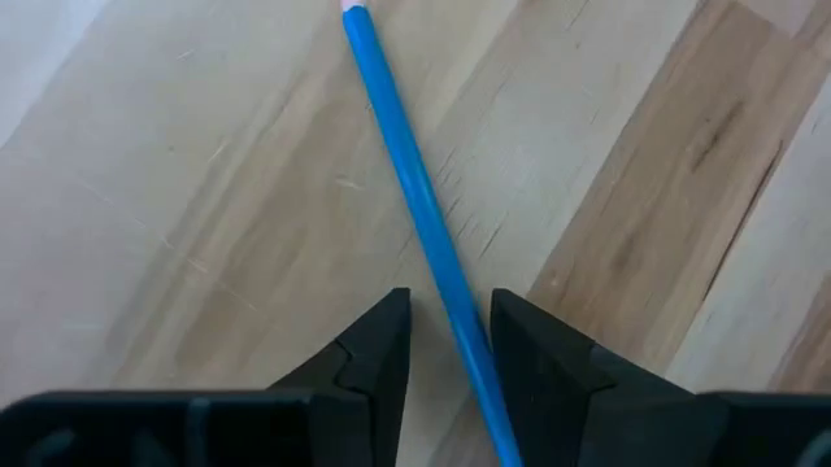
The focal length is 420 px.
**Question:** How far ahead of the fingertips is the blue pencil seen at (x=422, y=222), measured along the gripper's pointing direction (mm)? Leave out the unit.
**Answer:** 5

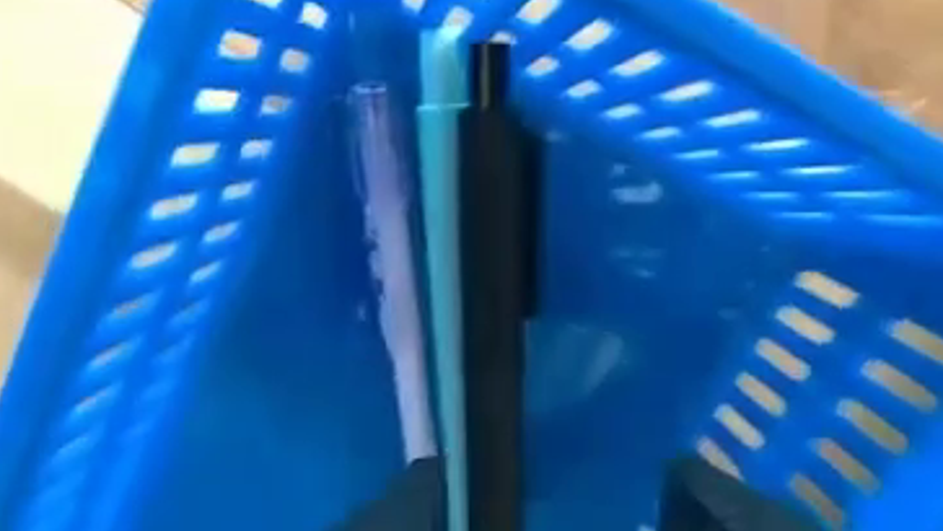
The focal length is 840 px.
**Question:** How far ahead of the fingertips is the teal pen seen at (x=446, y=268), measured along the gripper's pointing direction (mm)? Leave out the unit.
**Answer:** 23

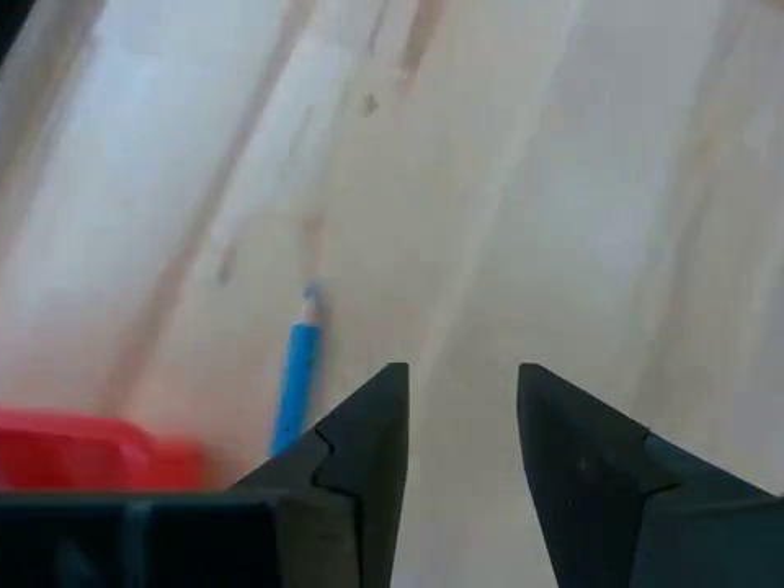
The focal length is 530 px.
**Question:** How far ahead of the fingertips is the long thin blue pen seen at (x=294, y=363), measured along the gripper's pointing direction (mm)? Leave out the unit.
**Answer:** 57

